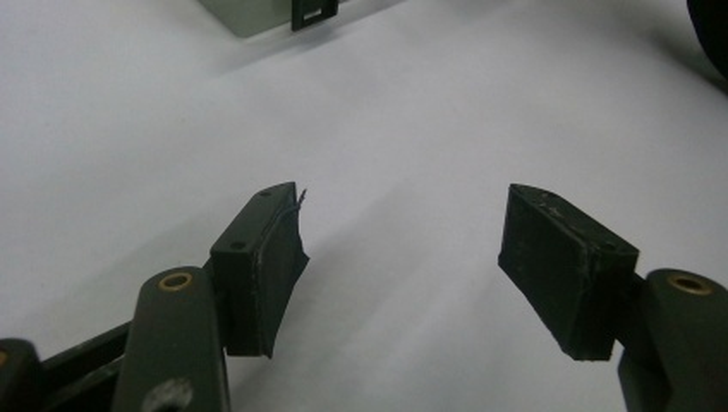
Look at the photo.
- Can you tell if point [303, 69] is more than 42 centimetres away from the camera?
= no
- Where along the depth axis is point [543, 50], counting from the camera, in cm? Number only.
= 23.3
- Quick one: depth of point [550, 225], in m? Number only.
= 0.067
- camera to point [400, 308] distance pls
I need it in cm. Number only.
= 12.8
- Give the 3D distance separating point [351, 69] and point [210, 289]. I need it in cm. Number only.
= 14.1
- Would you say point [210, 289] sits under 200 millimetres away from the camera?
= yes
